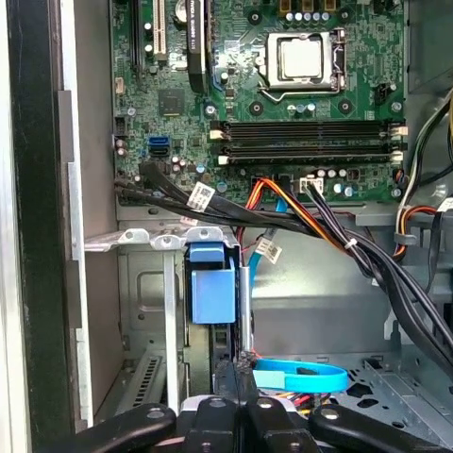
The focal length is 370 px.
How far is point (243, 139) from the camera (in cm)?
30.5
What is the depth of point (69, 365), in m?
0.17
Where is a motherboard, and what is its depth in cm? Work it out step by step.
Position in the image: (237, 92)
Edges: (113, 101), (403, 101)
Span in pixels = 403 − 113 = 290 px
Real span ≈ 24.4 cm
Depth = focal length × real span / span in pixels = 370 × 24.4 / 290 = 31.1 cm
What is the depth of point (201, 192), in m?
0.25
